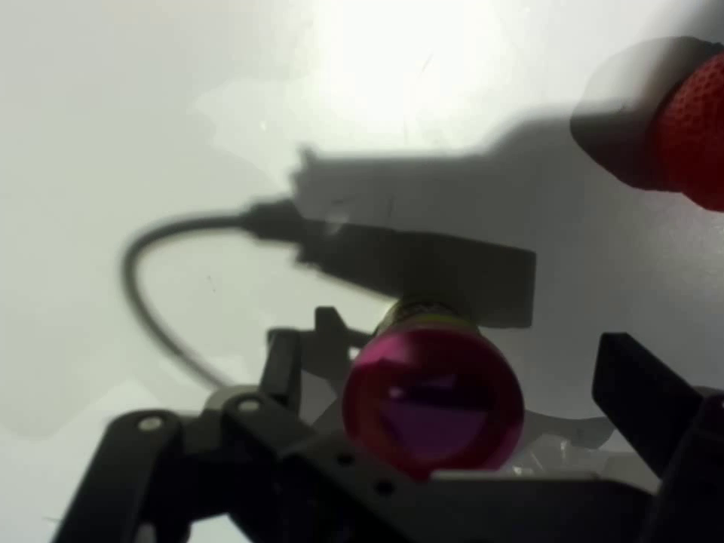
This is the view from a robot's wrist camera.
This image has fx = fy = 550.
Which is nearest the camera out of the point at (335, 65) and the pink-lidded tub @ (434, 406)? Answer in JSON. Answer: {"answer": "pink-lidded tub @ (434, 406)"}
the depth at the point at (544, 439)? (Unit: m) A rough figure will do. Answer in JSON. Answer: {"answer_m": 0.21}
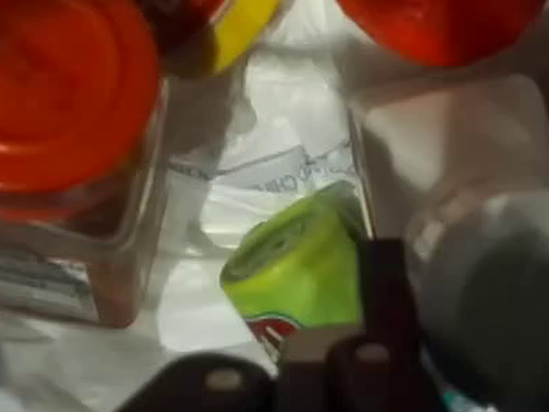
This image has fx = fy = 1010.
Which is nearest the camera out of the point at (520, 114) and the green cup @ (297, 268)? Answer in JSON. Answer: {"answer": "point at (520, 114)"}
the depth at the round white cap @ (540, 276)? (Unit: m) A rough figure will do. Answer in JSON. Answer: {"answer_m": 0.14}
